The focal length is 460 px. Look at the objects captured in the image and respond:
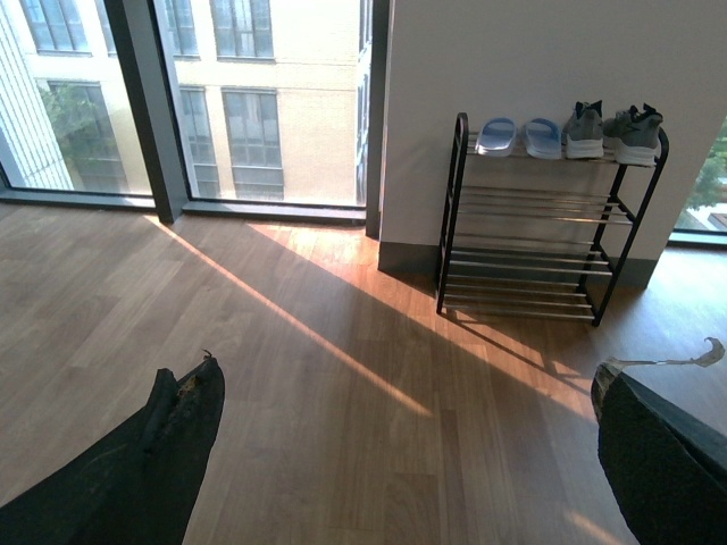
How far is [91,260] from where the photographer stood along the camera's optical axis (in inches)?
60.57

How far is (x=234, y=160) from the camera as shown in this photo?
1.741m

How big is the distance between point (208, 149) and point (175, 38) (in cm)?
38.3

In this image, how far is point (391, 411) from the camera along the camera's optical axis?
100.4 centimetres

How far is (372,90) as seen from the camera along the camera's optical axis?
1.327m

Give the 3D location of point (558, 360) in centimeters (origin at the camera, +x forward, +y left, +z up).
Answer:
(113.1, -48.8, -20.5)

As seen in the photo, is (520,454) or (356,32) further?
(356,32)

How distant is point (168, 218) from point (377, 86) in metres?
0.973

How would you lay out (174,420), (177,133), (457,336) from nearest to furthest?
1. (174,420)
2. (457,336)
3. (177,133)

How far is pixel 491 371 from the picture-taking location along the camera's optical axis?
1098 mm

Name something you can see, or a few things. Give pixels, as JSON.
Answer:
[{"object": "dark window post", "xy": [143, 102]}]

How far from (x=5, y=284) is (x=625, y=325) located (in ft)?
6.149

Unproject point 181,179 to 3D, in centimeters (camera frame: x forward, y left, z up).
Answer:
(176.9, 71.4, 38.7)

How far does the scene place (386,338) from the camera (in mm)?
1205

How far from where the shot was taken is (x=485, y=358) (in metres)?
1.140

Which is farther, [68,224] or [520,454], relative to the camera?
[68,224]

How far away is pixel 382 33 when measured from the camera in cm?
122.3

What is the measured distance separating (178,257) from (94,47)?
81.7cm
